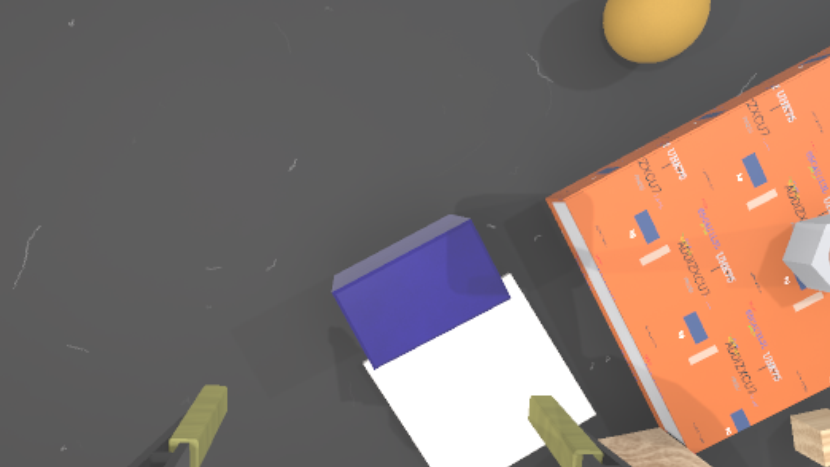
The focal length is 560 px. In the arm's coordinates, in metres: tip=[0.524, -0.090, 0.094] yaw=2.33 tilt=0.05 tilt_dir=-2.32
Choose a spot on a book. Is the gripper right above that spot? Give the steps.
Book: at (721, 248)
Spot straight below the gripper: (366, 318)
Offset right in the image: about 0.166 m
Offset up in the image: about 0.033 m
Image right, in the arm's axes = (cos(yaw), sin(yaw)) = (cos(2.33), sin(2.33)) = (-0.688, 0.725)
Image up, in the arm's axes = (-sin(yaw), cos(yaw)) = (-0.725, -0.688)
Move = offset right * image right + offset up * image up = 0.166 * (-0.688, 0.725) + 0.033 * (-0.725, -0.688) = (-0.138, 0.098) m
Target = tip + move = (0.524, -0.090) + (-0.138, 0.098) = (0.386, 0.008) m
Distance to move = sqrt((-0.138)^2 + 0.098^2) = 0.169 m
Lined up (within 0.02 m)? 0.169 >= 0.02, so no
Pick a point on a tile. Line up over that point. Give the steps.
Tile: at (479, 393)
Spot straight below the gripper: (366, 318)
Offset right in the image: about 0.062 m
Offset up in the image: about -0.049 m
Image right, in the arm's axes = (cos(yaw), sin(yaw)) = (cos(2.33), sin(2.33)) = (-0.688, 0.725)
Image up, in the arm's axes = (-sin(yaw), cos(yaw)) = (-0.725, -0.688)
Move = offset right * image right + offset up * image up = 0.062 * (-0.688, 0.725) + (-0.049) * (-0.725, -0.688) = (-0.007, 0.079) m
Target = tip + move = (0.524, -0.090) + (-0.007, 0.079) = (0.517, -0.011) m
Distance to move = sqrt((-0.007)^2 + 0.079^2) = 0.079 m
Lined up to begin with (within 0.02 m)? 0.079 >= 0.02, so no
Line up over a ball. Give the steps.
Ball: at (657, 11)
Spot straight below the gripper: (366, 318)
Offset right in the image: about 0.118 m
Offset up in the image: about 0.133 m
Image right, in the arm's axes = (cos(yaw), sin(yaw)) = (cos(2.33), sin(2.33)) = (-0.688, 0.725)
Image up, in the arm's axes = (-sin(yaw), cos(yaw)) = (-0.725, -0.688)
Move = offset right * image right + offset up * image up = 0.118 * (-0.688, 0.725) + 0.133 * (-0.725, -0.688) = (-0.178, -0.006) m
Target = tip + move = (0.524, -0.090) + (-0.178, -0.006) = (0.346, -0.096) m
Distance to move = sqrt((-0.178)^2 + (-0.006)^2) = 0.178 m
Lined up to begin with (within 0.02 m)? 0.178 >= 0.02, so no
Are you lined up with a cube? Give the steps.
Cube: at (826, 437)
Spot straight below the gripper: (366, 318)
Offset right in the image: about 0.234 m
Offset up in the image: about -0.060 m
Image right, in the arm's axes = (cos(yaw), sin(yaw)) = (cos(2.33), sin(2.33)) = (-0.688, 0.725)
Image up, in the arm's axes = (-sin(yaw), cos(yaw)) = (-0.725, -0.688)
Move = offset right * image right + offset up * image up = 0.234 * (-0.688, 0.725) + (-0.060) * (-0.725, -0.688) = (-0.117, 0.211) m
Target = tip + move = (0.524, -0.090) + (-0.117, 0.211) = (0.407, 0.121) m
Distance to move = sqrt((-0.117)^2 + 0.211^2) = 0.241 m
Lined up (within 0.02 m)? 0.241 >= 0.02, so no
